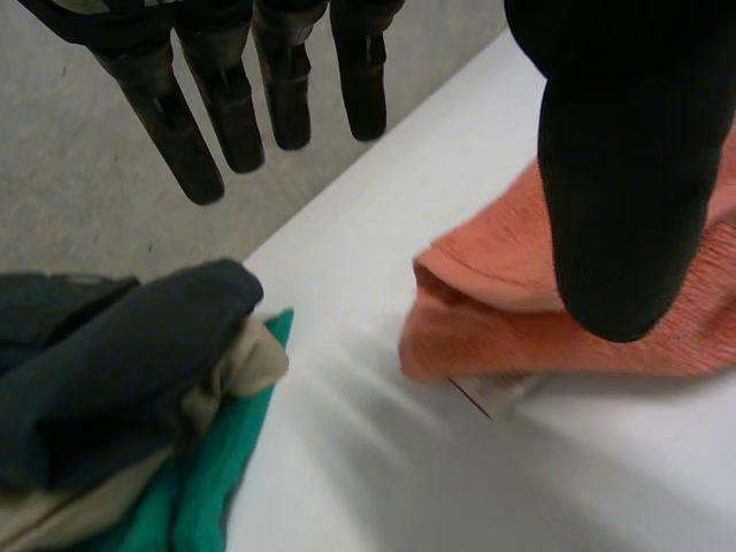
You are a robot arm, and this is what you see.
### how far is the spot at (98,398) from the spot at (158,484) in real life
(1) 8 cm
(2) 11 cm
(1) 8 cm

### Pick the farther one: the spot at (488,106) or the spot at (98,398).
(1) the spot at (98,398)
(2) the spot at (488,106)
(2) the spot at (488,106)

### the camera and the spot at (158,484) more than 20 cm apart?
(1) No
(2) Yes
(2) Yes

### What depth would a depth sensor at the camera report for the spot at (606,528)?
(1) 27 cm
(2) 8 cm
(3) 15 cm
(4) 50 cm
(3) 15 cm

